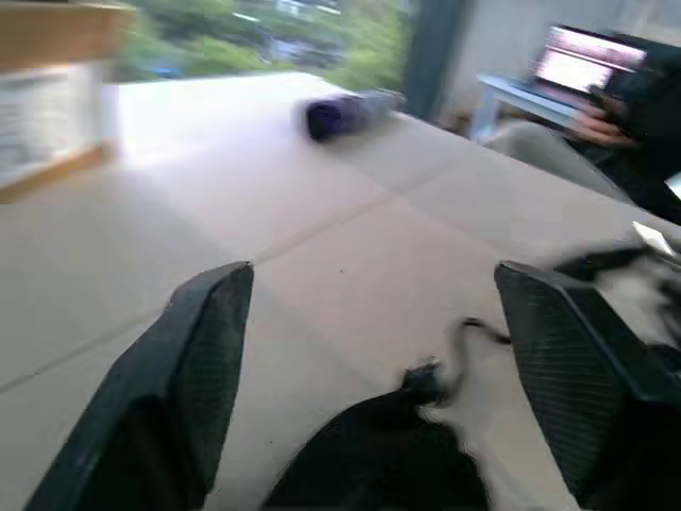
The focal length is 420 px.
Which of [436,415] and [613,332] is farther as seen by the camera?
[436,415]

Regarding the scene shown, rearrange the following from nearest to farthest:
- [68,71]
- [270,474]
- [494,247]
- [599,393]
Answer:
[599,393] → [270,474] → [68,71] → [494,247]

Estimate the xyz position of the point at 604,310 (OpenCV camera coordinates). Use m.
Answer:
(0.045, 0.009, 0.071)

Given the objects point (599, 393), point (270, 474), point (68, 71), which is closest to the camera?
point (599, 393)

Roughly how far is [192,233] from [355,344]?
151 mm

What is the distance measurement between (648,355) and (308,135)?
472 millimetres

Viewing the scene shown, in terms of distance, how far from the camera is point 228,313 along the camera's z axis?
81 mm

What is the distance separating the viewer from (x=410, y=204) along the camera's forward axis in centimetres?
40.6

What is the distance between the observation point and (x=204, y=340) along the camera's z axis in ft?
0.227

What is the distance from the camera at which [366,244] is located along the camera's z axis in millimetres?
339

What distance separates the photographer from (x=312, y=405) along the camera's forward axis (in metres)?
0.198

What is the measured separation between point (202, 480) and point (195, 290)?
32 millimetres

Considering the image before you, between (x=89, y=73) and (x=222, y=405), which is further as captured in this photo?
(x=89, y=73)

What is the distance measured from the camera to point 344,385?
21.1 centimetres

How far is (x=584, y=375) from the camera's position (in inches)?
2.64

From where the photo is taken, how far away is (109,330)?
21.6 centimetres

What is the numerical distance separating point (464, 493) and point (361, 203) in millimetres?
270

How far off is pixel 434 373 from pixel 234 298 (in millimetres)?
166

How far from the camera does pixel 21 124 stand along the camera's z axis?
0.260m

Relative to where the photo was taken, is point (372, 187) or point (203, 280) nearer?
point (203, 280)

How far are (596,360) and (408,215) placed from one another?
32.8 centimetres

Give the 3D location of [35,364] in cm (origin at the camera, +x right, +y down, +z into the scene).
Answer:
(-14.2, 5.0, 19.2)

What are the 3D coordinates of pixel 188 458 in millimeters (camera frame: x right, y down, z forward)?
(-24, 32, 65)
